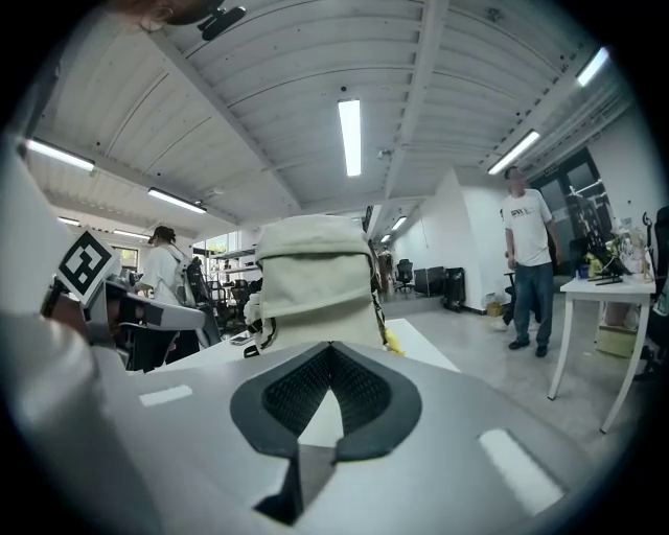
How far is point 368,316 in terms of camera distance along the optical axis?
1.073 ft

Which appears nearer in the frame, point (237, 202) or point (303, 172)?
point (303, 172)

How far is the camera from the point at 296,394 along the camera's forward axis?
67 mm

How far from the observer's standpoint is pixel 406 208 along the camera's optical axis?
4103 millimetres

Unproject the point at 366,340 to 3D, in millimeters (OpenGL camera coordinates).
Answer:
(67, -152, -299)

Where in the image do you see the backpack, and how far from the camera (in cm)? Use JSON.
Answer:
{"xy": [313, 277], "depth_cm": 32.6}

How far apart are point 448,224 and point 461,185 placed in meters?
0.83

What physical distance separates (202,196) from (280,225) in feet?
10.77

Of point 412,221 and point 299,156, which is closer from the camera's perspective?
point 299,156

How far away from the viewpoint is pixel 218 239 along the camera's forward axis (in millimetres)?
4049

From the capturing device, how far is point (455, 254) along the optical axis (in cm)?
273.3

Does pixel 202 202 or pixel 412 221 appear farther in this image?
pixel 412 221

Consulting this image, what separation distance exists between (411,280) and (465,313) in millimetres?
1753

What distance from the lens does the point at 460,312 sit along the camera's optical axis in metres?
2.45

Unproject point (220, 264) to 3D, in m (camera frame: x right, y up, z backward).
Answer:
(-2.933, 0.025, -3.541)

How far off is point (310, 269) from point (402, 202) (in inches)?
161.24

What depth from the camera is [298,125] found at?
1.51 meters

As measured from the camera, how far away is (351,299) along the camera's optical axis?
12.28 inches
